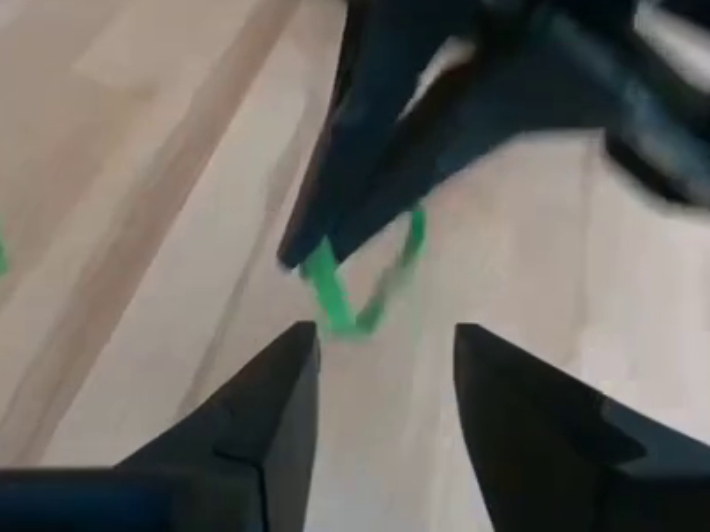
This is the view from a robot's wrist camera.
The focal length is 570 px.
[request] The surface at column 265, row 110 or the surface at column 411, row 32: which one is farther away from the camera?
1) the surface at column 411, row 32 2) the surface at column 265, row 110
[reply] 2
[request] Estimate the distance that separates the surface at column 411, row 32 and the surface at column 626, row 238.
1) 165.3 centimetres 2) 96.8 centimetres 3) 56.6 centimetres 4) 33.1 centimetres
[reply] 4
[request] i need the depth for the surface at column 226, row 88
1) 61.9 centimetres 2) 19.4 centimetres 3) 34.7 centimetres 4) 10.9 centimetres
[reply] 3
